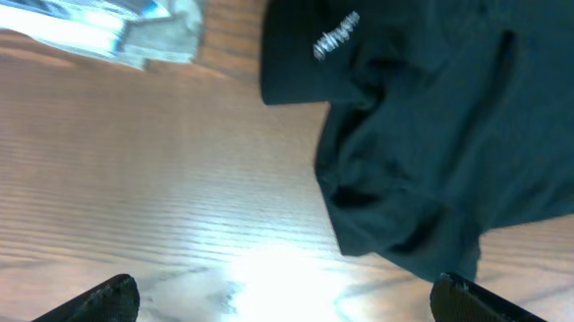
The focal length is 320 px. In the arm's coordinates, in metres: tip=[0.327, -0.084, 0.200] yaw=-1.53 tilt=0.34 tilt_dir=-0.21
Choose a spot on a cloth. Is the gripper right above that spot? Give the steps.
Cloth: pixel (455, 80)
Going straight down, the gripper lands at: (265, 184)
Offset right in the image ≈ 0.177 m
Offset up in the image ≈ 0.101 m
Image right, in the arm's axes = (cos(yaw), sin(yaw)) = (cos(-1.53), sin(-1.53)) = (0.041, -0.999)
Image up, in the arm's axes = (-sin(yaw), cos(yaw)) = (0.999, 0.041)
Move = offset right × image right + offset up × image up = 0.177 × (0.041, -0.999) + 0.101 × (0.999, 0.041) = (0.108, -0.173) m
Goal = tip + move = (0.327, -0.084) + (0.108, -0.173) = (0.435, -0.257) m
Length of the move = √(0.108² + (-0.173)²) = 0.204 m
Lined up (within 0.02 m)? 0.204 ≥ 0.02, so no
